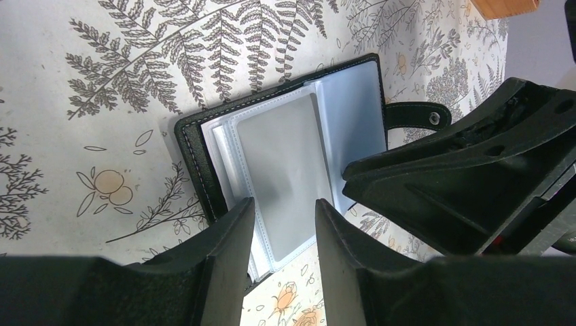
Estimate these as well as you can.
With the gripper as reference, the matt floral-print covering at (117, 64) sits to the left.
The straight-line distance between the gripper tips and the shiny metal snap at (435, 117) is 139 mm.
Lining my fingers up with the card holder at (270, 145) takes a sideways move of 8 mm to the left.
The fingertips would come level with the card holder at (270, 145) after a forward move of 26 mm.
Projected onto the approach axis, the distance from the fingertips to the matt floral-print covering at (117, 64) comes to 19 mm.
